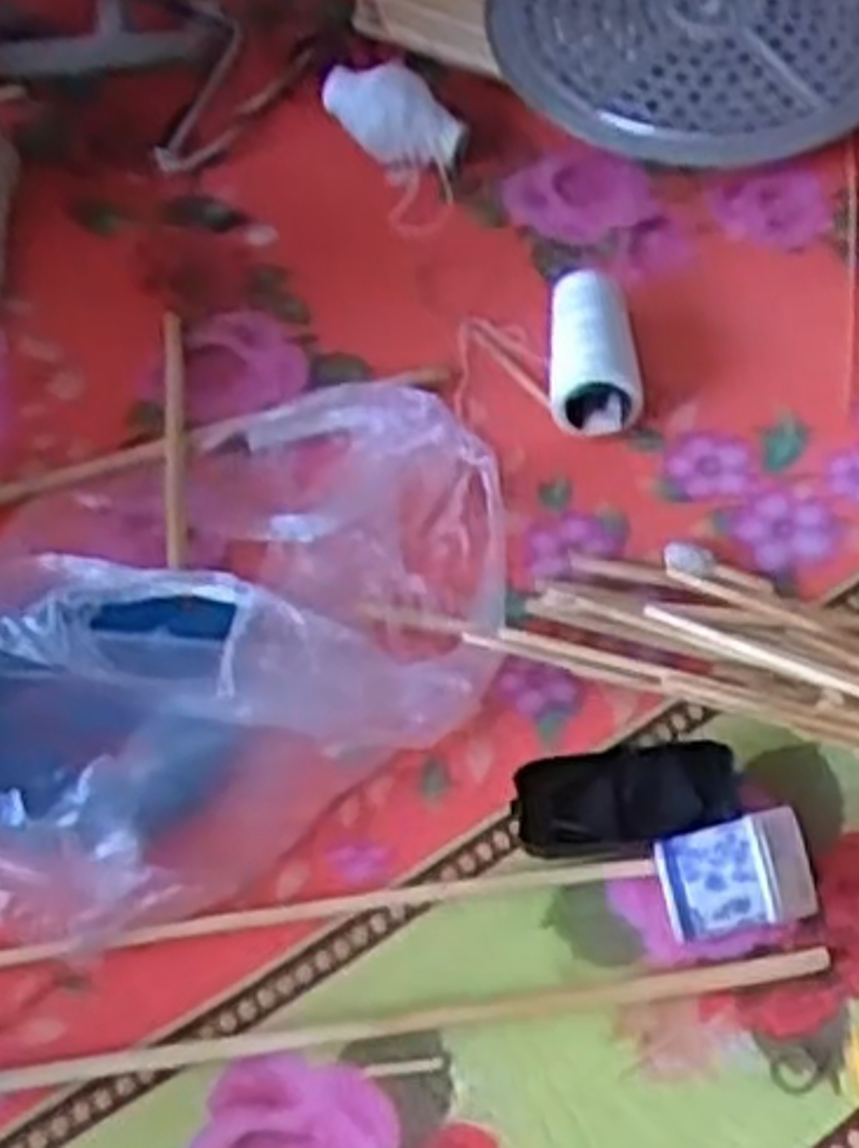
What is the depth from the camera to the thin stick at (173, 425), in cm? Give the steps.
Opposite edges: (175, 313), (176, 568)
True size parallel to the image plane ≈ 14.9 cm
Apparent size = √((176 − 175)² + (568 − 313)²) = 255 px
Focal length ≈ 1540 px
Depth = focal length × true size ÷ apparent size = 1540 × 14.9 ÷ 255 = 90.0 cm
